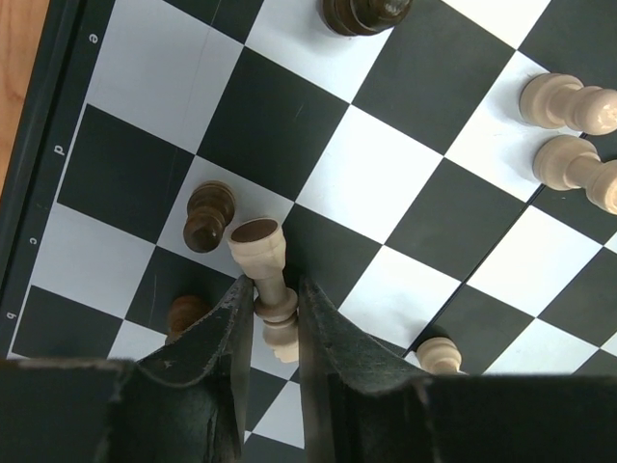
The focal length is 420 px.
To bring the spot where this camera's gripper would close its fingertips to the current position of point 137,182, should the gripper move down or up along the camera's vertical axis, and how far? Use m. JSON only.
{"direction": "up", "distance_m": 0.035}

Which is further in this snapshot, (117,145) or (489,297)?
(489,297)

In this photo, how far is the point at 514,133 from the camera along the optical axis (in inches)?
5.35

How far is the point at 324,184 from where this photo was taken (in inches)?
5.40

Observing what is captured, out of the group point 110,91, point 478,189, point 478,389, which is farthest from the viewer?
point 478,189

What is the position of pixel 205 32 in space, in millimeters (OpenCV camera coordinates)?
(-29, -56, 115)

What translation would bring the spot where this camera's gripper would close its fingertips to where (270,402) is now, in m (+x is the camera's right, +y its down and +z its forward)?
(-0.005, 0.055, 0.029)

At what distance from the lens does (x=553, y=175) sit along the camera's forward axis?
13.5 centimetres

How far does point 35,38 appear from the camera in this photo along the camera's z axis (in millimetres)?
129

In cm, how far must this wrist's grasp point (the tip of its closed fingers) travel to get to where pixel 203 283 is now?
2.6

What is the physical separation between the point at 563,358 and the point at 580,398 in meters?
0.17

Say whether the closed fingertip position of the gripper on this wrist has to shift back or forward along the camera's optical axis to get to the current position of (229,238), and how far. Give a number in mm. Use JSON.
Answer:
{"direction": "back", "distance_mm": 21}

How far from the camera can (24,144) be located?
0.12 m

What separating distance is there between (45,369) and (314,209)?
11.2 cm

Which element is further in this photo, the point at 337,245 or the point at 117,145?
the point at 337,245

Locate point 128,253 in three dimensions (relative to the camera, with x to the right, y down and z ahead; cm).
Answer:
(-6.3, 0.8, 14.1)

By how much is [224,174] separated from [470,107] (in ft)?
0.26

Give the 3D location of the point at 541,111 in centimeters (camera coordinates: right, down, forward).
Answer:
(6.7, -3.5, 12.5)

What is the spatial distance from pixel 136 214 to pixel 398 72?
0.09 metres

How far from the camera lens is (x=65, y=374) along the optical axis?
1.28 inches

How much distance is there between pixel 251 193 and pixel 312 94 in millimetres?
37

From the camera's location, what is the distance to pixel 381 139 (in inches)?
5.22

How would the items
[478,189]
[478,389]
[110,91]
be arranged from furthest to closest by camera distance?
[478,189] → [110,91] → [478,389]

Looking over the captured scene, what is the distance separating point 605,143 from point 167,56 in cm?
14.0

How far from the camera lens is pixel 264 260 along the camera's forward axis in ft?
0.42

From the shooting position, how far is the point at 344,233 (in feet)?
0.48
